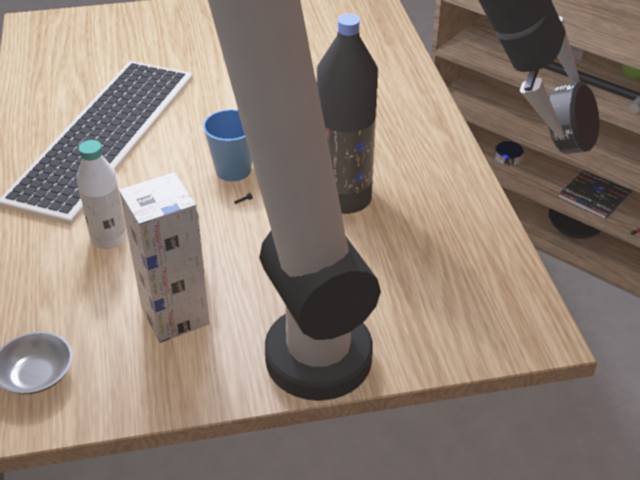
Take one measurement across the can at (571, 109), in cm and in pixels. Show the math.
Actual span ≈ 8.2 cm
Edges: (569, 84), (576, 152)
Span in the image = sqrt((576 - 569)^2 + (152 - 84)^2) = 68 px
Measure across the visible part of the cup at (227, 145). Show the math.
Actual span ≈ 11.5 cm
Edges: (218, 111), (237, 180)
Span in the image = sqrt((237 - 218)^2 + (180 - 111)^2) = 72 px
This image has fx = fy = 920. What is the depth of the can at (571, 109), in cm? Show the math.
Distance = focal length * actual span / span in the image = 920 * 8.2 / 68 = 110.9 cm
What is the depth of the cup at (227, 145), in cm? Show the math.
Distance = focal length * actual span / span in the image = 920 * 11.5 / 72 = 146.9 cm
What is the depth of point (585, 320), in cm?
252.8
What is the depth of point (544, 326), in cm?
125.3
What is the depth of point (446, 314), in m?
1.269
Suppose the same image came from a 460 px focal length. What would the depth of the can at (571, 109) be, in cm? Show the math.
Distance = focal length * actual span / span in the image = 460 * 8.2 / 68 = 55.5 cm
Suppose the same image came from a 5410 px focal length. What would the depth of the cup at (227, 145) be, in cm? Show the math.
Distance = focal length * actual span / span in the image = 5410 * 11.5 / 72 = 864.1 cm
